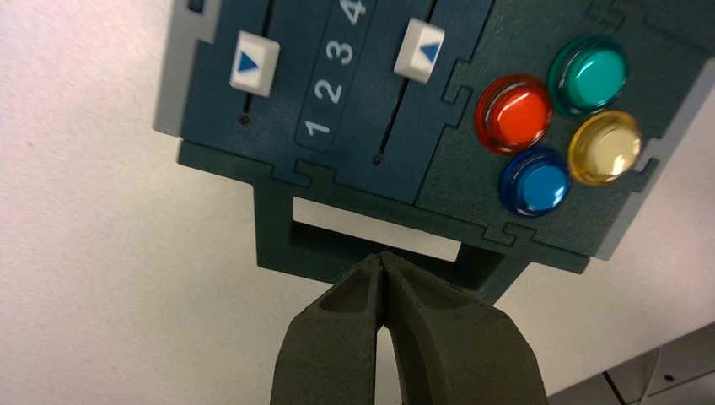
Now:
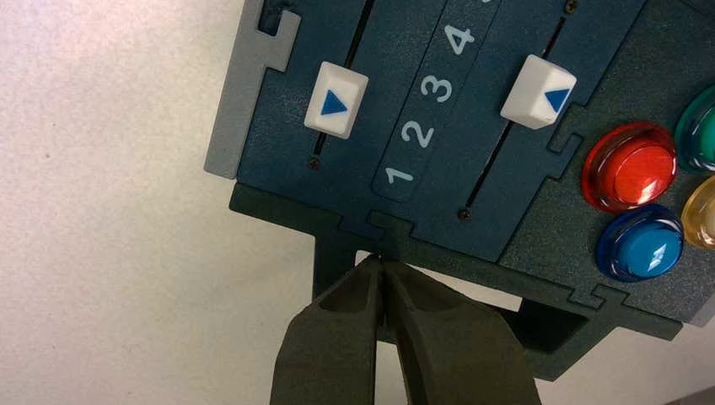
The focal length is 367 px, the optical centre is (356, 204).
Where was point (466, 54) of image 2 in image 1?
[361, 21]
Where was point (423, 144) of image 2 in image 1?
[335, 100]
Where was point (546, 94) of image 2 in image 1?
[422, 48]
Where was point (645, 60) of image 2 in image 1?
[513, 22]
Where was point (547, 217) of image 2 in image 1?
[452, 161]
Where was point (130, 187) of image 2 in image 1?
[106, 169]
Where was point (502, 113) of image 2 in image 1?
[395, 69]
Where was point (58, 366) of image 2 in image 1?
[48, 342]
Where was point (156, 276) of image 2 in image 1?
[134, 251]
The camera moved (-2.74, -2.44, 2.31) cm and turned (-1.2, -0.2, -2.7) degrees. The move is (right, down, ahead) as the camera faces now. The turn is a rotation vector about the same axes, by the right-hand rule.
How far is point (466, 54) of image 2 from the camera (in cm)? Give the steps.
Match in image 1: (361, 21)
Lens distortion: small
With the camera's turn undone = (361, 21) rotated by (1.2, 0.2, 2.7) degrees = (371, 12)
Parallax in x = 371 - 466 = -95 px
Pixels from centre = 371 - 356 = 15 px
Depth = (focal length * move right - pixels from centre * move ahead) / parallax = (367 * (-2.74) - 15 * 2.31) / (-95) = (-1005.58 - 34.65) / (-95) = -1040.23 / (-95) = 10.9 cm
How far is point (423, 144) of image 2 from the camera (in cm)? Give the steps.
Match in image 1: (335, 100)
Lens distortion: small
With the camera's turn undone = (335, 100) rotated by (1.2, 0.2, 2.7) degrees = (341, 91)
Parallax in x = 341 - 423 = -82 px
Pixels from centre = 341 - 356 = -15 px
Depth = (focal length * move right - pixels from centre * move ahead) / parallax = (367 * (-2.74) - (-15) * 2.31) / (-82) = (-1005.58 - (-34.65)) / (-82) = -970.93 / (-82) = 11.8 cm
